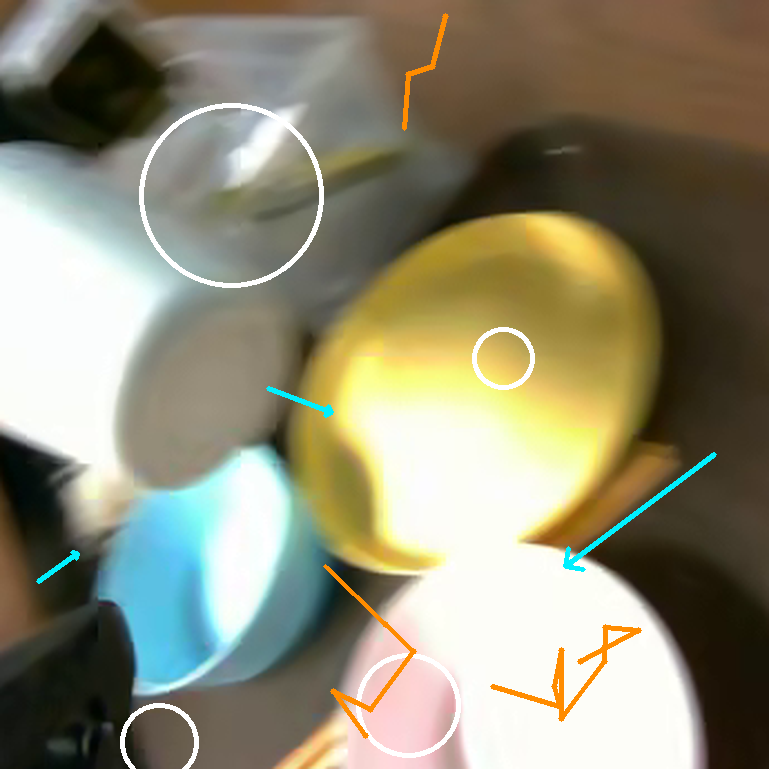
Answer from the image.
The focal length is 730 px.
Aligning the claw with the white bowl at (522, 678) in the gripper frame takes 0.03 m to the right and 0.13 m down.
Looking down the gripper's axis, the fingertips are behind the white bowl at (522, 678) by 0.13 m.
